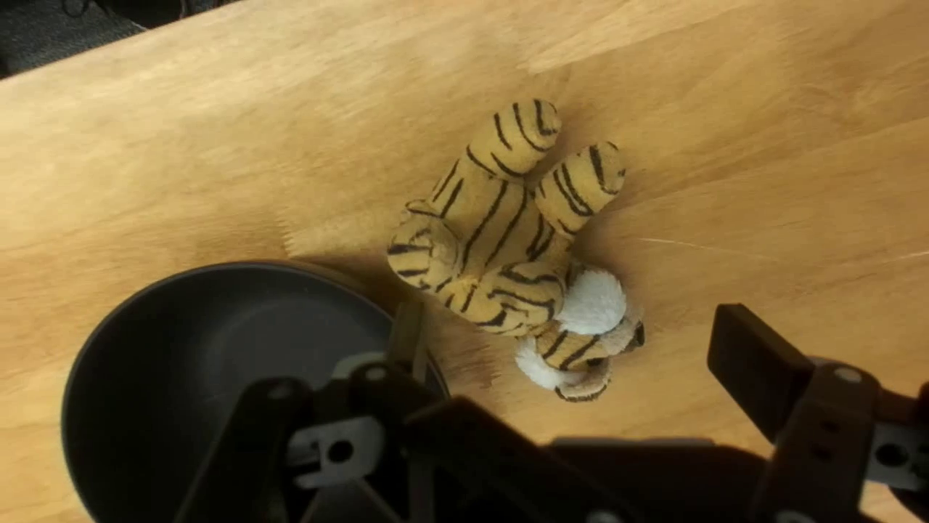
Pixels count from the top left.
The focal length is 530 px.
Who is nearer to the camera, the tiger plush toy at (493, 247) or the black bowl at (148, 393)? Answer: Should be the tiger plush toy.
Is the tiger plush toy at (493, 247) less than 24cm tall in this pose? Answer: Yes.
